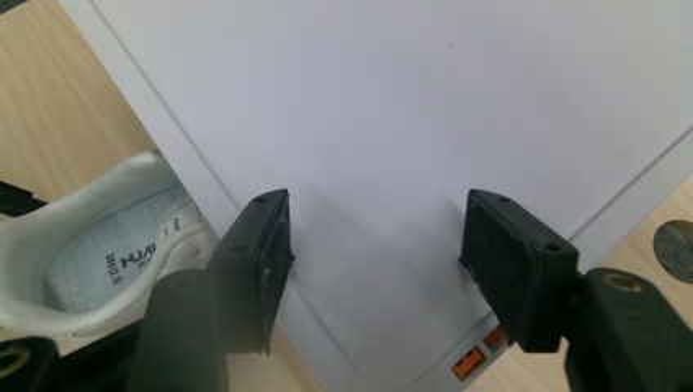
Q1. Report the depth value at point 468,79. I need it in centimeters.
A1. 16.9

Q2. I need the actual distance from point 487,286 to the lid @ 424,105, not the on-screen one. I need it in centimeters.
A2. 9.9

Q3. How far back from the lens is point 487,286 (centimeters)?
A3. 9.1

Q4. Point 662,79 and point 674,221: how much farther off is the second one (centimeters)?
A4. 12.1

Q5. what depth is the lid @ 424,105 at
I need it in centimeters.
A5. 16.6

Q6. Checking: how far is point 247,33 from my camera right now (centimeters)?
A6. 18.0

